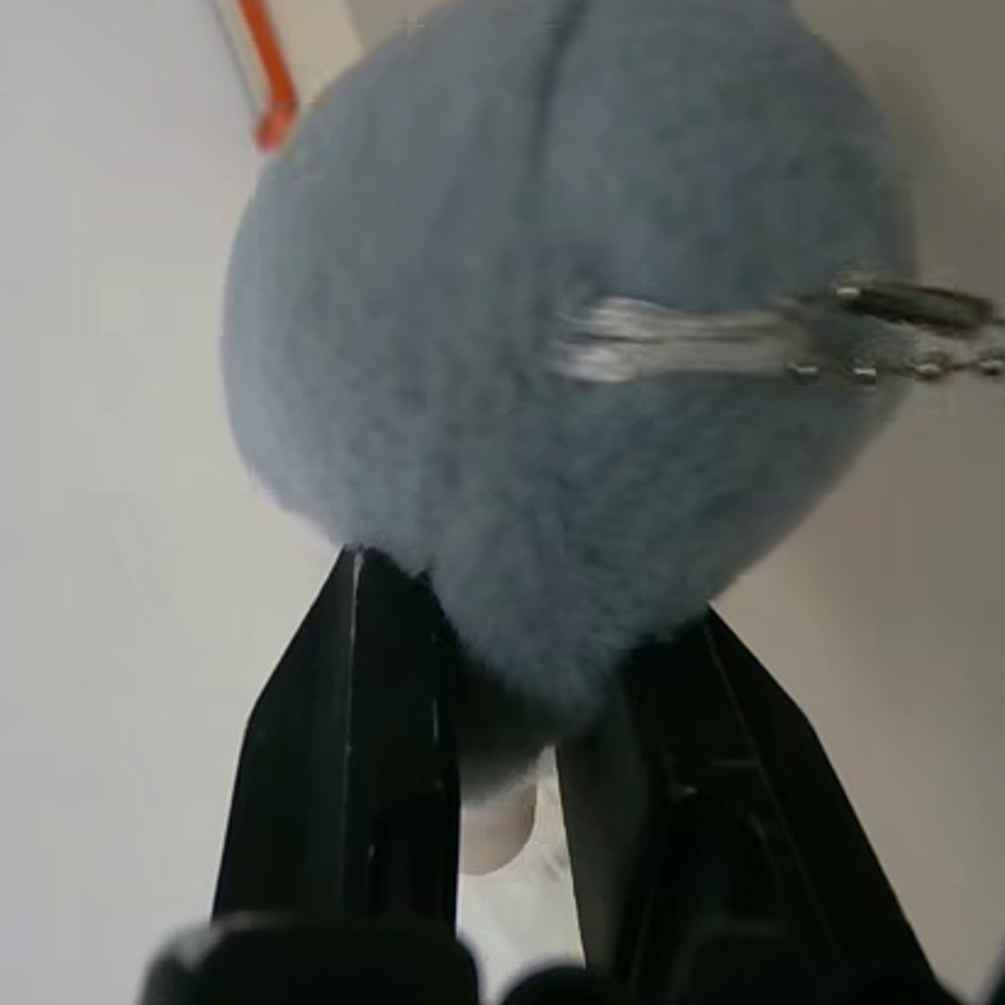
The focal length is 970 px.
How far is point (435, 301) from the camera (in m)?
0.07
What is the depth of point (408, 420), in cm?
7.1
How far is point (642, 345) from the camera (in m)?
0.06
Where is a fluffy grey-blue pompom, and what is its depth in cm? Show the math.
Pixel: (567, 293)
Opposite edges: (320, 528), (837, 56)
Size in pixels = √((837 - 320)² + (528 - 56)²) = 700 px
Real size ≈ 5.3 cm
Distance from the camera = focal length × real size / size in pixels = 970 × 5.3 / 700 = 7.3 cm
